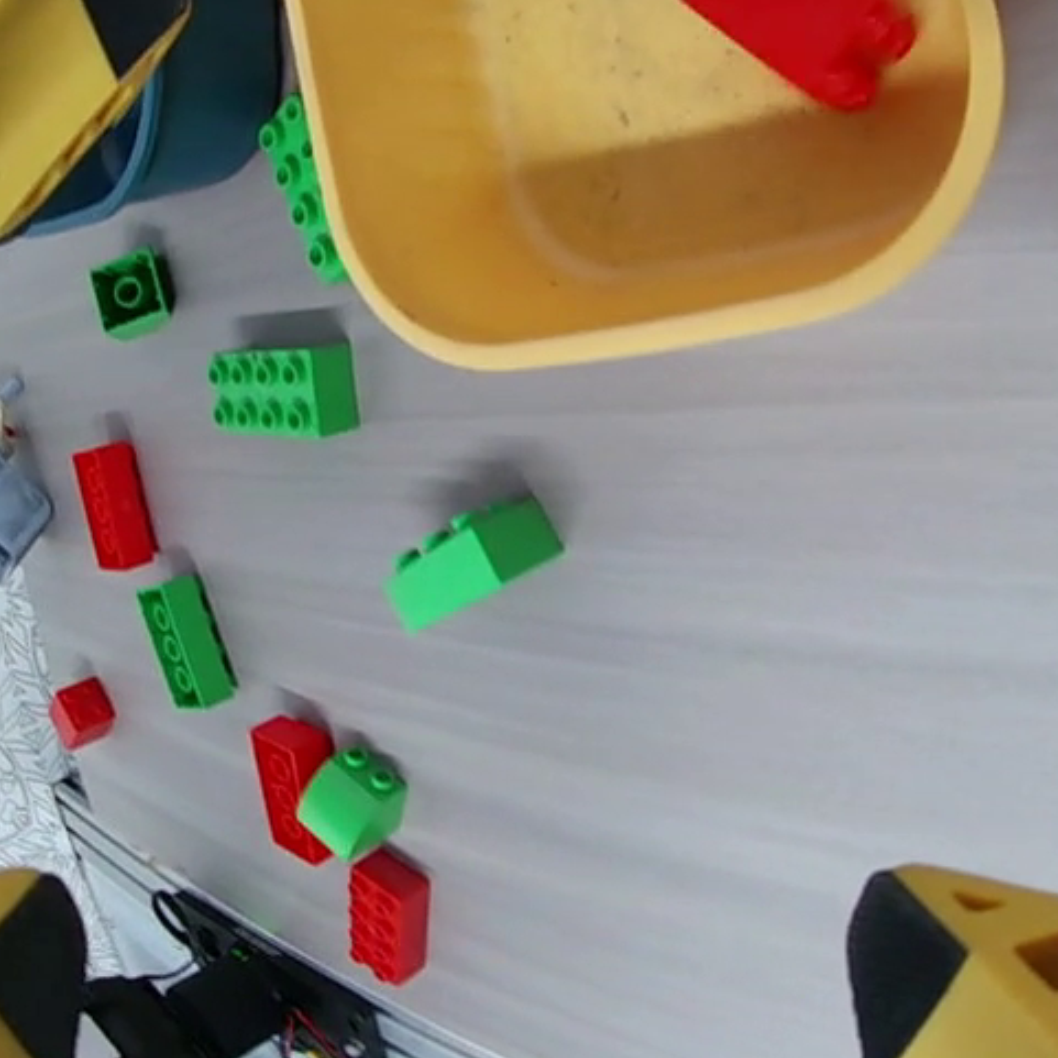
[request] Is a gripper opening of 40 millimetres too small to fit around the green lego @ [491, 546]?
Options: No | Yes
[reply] No
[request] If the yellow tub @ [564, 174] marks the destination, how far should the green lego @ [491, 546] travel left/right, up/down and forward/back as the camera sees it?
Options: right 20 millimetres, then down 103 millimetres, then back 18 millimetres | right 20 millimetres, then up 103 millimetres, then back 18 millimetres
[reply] right 20 millimetres, then up 103 millimetres, then back 18 millimetres
